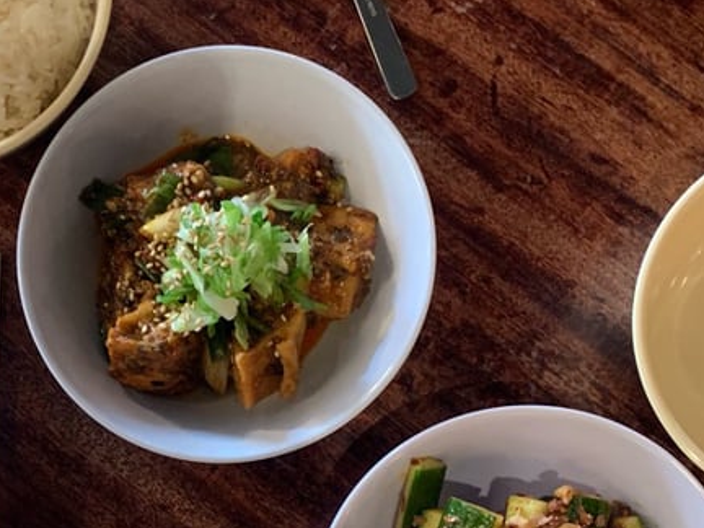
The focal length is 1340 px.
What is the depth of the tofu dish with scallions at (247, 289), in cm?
51.2
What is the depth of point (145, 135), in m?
0.52
